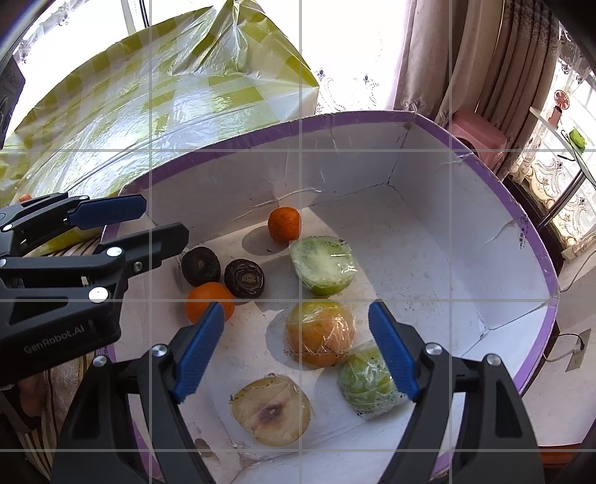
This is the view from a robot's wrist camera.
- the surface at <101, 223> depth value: 4.2 inches.
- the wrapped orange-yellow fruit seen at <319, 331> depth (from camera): 6.7 inches.
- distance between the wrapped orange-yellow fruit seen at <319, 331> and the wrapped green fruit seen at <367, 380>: 2.2 inches.
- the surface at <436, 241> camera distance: 9.5 inches.
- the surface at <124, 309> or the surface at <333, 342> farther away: The surface at <333, 342>.
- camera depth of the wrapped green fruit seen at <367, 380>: 5.8 inches.
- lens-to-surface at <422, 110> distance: 29.8 inches.
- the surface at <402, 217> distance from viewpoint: 10.3 inches.
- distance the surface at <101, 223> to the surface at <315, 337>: 6.9 inches.
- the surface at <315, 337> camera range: 6.7 inches.
